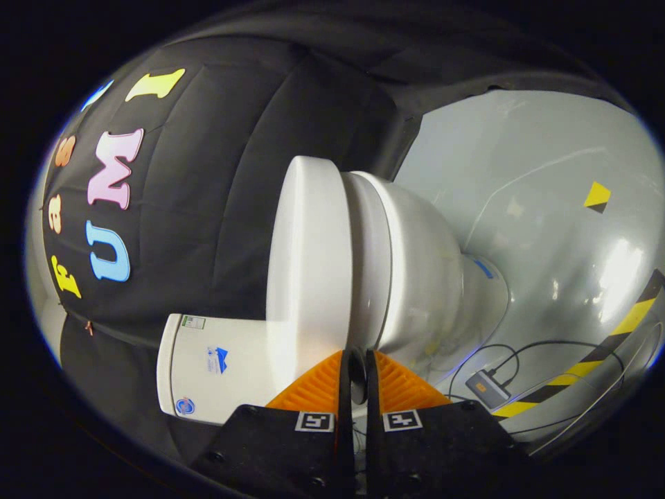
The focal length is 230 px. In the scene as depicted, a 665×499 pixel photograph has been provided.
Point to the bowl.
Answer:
(429,277)

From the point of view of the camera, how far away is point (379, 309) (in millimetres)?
142

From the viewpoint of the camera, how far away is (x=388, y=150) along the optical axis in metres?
0.799

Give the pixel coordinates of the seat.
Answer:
(370,263)

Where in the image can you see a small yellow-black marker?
(596,196)

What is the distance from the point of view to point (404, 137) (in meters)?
0.773

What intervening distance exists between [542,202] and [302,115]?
2.471 feet

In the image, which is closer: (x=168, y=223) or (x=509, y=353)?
(x=509, y=353)

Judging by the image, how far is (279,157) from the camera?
0.704m

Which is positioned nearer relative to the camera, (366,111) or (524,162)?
(524,162)

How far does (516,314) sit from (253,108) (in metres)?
0.967

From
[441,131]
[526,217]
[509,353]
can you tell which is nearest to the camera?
[509,353]

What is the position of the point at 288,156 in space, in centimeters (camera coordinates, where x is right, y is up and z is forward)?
(-15.8, 36.5, 71.0)

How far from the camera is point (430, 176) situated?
62.6 centimetres

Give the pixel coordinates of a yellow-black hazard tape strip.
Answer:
[610, 339]

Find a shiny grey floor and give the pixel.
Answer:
[554, 207]

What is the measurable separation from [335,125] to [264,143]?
0.258 m

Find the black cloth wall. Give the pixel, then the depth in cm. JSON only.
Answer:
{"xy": [201, 207], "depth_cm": 70.1}

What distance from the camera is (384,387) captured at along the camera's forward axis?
92 millimetres

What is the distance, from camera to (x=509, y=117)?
347 mm

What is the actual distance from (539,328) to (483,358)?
0.139 metres

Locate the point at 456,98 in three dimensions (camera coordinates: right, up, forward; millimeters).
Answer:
(410, 631, 539)

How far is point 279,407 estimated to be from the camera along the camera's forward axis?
0.253ft
